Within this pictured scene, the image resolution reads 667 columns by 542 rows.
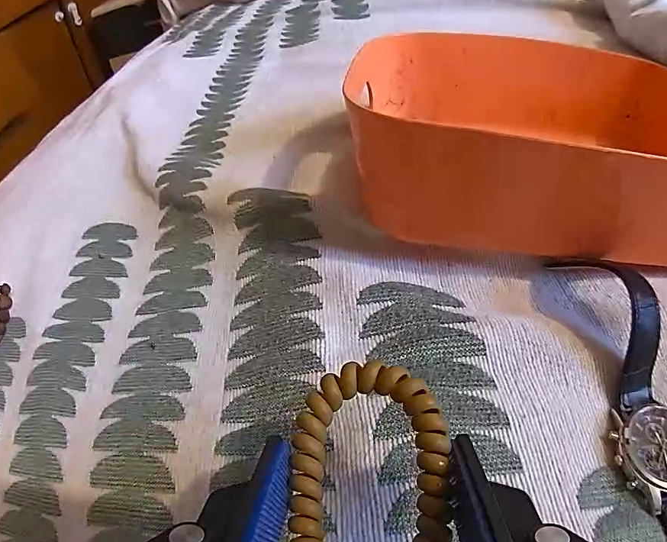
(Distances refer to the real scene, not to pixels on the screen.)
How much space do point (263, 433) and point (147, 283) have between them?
13.4 cm

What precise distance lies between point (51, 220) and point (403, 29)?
40.3 centimetres

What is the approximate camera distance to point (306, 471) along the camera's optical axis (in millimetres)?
110

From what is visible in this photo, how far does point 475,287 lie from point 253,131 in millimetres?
224

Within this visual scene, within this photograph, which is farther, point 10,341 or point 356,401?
point 10,341

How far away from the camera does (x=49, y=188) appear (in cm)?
34.7

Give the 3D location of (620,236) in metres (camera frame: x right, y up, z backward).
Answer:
(0.122, 0.018, -0.176)

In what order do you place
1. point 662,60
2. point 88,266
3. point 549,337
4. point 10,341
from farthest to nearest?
point 662,60 > point 88,266 > point 10,341 > point 549,337

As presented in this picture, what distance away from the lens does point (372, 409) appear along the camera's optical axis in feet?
0.526

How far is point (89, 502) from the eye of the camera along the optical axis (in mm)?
162

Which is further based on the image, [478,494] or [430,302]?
[430,302]

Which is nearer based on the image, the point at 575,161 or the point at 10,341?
the point at 575,161

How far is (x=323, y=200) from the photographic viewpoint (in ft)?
0.813

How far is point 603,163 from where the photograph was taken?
5.86 inches

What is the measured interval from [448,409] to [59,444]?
0.578 ft

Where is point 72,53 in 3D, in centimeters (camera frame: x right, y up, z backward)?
(-87.5, 75.3, -129.2)

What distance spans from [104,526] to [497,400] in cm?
16.1

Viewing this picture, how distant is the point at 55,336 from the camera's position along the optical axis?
0.237m

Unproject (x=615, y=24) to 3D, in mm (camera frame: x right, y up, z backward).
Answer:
(316, 301, -426)

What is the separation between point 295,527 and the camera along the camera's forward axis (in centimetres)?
10.6

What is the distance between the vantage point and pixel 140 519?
153 mm

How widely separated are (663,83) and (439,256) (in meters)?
0.191

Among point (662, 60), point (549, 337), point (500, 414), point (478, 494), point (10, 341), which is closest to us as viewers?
point (478, 494)
